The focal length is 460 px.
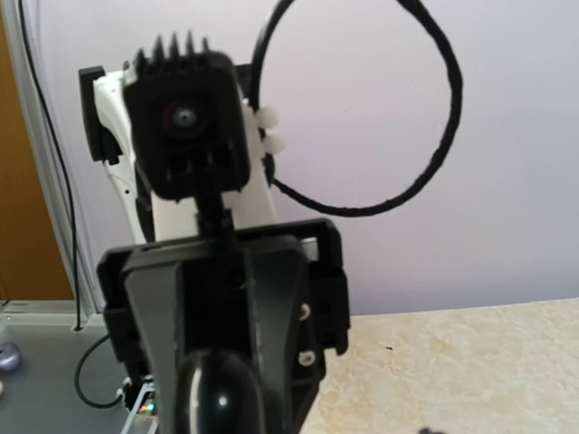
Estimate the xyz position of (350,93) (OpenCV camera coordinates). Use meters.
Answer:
(0.095, -0.180, 0.655)

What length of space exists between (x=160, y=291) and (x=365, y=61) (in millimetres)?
564

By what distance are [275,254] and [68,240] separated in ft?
2.301

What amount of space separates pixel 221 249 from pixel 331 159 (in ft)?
1.773

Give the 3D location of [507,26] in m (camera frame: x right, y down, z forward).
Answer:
(0.324, -0.277, 0.603)

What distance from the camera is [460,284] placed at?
0.779 m

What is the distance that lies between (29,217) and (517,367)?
1418 mm

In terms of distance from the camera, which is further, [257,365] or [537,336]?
[537,336]

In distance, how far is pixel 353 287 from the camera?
2.585ft

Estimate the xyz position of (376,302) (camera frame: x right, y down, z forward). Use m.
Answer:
(0.162, 0.150, 0.798)

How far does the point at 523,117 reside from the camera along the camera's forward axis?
0.656 metres

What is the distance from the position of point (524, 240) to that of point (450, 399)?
0.333m

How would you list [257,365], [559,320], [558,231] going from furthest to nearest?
[558,231]
[559,320]
[257,365]

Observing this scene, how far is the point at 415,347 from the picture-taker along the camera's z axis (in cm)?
65.8

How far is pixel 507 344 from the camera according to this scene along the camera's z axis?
0.634 m

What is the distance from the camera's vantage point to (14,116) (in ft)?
4.025

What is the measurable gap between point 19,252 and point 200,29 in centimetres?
120.0

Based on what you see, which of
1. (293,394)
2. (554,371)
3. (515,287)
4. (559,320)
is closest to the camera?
(293,394)

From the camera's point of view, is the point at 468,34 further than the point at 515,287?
No

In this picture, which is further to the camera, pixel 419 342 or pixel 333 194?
pixel 333 194

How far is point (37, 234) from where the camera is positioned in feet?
4.625

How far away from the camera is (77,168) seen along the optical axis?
0.722 m

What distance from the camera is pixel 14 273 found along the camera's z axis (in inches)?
58.28
